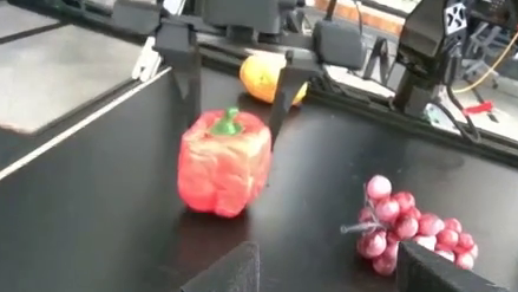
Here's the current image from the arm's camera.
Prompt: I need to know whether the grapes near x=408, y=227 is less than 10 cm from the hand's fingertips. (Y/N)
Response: N

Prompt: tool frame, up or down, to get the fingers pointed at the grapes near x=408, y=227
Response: down

